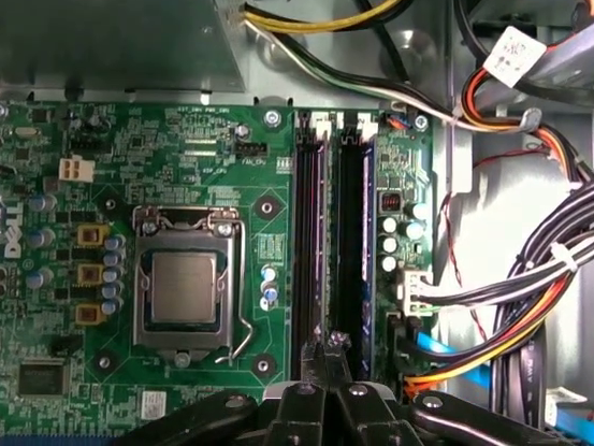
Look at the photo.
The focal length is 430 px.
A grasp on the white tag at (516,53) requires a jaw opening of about 0.5in.
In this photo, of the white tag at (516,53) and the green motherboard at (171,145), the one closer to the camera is the white tag.
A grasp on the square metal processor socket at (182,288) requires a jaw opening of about 1.2in.
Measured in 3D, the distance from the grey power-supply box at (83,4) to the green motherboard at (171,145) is 3.4in.
